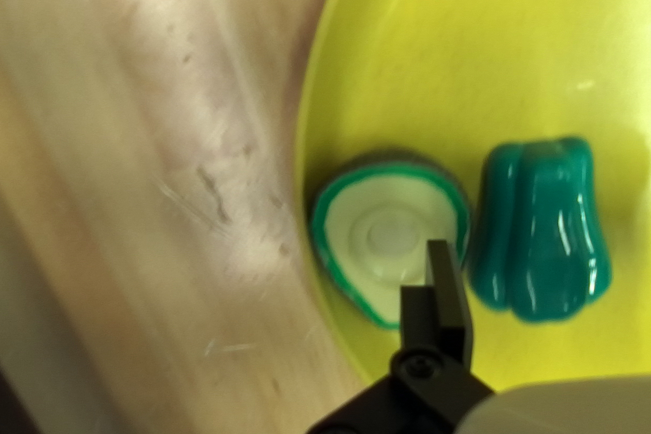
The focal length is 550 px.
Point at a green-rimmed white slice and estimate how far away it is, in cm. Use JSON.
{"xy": [358, 222], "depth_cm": 16.6}
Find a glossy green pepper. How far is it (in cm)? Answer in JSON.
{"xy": [545, 227], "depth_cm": 16.3}
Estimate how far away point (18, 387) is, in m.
0.229
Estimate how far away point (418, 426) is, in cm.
9.8
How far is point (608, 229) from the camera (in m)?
0.190
